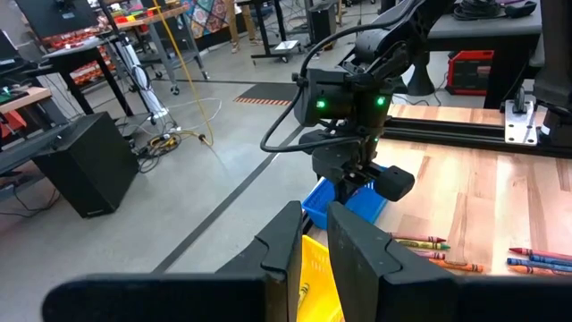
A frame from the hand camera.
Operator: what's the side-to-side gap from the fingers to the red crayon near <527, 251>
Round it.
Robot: right 32 centimetres
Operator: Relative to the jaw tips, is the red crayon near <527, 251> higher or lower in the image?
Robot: lower
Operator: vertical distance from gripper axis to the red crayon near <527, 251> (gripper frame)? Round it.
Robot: down 20 centimetres
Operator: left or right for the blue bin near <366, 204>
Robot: right
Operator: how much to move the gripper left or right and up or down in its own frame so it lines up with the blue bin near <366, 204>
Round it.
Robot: right 13 centimetres, down 20 centimetres
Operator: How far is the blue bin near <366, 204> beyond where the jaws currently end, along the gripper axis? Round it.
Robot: roughly 38 centimetres
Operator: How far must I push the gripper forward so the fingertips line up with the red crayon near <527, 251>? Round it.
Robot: roughly 24 centimetres
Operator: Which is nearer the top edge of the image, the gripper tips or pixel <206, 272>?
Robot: the gripper tips
